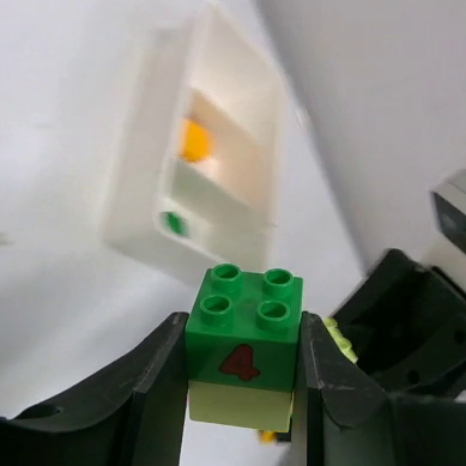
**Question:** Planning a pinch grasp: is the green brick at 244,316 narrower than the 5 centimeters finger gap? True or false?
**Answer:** True.

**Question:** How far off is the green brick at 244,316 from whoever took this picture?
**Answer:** 5.3 inches.

